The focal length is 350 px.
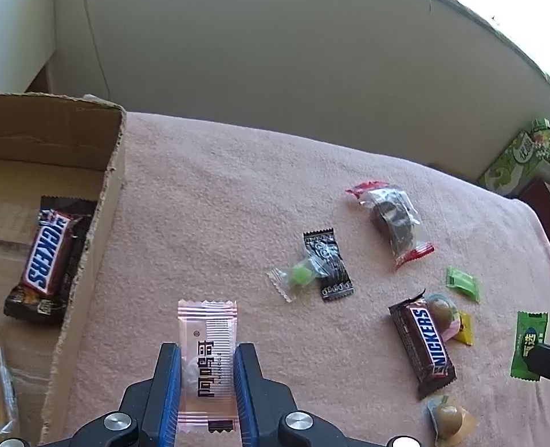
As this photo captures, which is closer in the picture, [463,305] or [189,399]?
[189,399]

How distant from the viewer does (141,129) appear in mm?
279

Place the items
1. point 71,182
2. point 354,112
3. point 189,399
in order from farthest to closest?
point 354,112
point 71,182
point 189,399

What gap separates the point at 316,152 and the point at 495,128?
31.40 inches

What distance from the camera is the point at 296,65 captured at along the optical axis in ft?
2.171

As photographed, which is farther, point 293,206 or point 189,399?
point 293,206

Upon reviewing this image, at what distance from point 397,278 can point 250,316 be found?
5.28 inches

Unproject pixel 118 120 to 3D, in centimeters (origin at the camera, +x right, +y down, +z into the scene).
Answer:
(-9.8, -7.0, 20.5)

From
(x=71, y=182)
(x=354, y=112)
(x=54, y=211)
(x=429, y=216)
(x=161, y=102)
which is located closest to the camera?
(x=54, y=211)

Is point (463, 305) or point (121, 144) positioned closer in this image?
point (121, 144)

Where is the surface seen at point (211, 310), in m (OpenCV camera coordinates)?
(-0.022, 0.031, 0.119)

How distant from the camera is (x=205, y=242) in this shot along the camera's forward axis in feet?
0.771

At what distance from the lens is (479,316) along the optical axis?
288mm

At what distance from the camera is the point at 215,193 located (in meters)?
0.263

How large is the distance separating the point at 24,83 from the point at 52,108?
0.391m

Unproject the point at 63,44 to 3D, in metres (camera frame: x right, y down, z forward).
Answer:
(-0.389, -0.368, 0.537)

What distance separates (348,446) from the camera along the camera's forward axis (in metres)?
0.070

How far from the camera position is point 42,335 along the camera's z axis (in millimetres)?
157

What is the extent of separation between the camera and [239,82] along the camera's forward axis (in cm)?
67.7

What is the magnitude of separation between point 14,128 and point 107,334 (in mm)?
170

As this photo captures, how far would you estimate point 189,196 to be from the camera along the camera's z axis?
0.834ft

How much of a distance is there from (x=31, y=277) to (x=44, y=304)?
0.017 m

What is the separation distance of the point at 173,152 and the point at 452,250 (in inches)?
11.03
